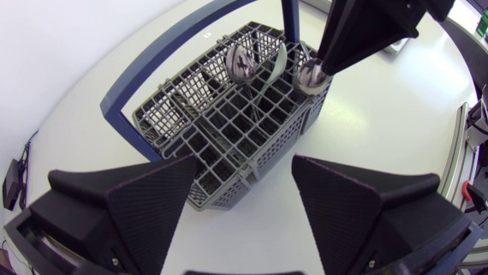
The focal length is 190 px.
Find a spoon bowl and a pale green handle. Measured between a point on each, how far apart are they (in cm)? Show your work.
Spoon bowl: pixel (239, 61), depth ≈ 19.1 cm
Pale green handle: pixel (279, 56), depth ≈ 18.5 cm
Gap in the image plane ≈ 4.0 cm
Depth gap = 19.1 - 18.5 = 0.6 cm
Distance = sqrt(gap in the image plane^2 + depth gap^2) = sqrt(4.0^2 + 0.6^2) = 4.0 cm
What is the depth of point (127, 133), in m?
0.128
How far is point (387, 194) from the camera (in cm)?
3.9
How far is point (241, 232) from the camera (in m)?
0.234
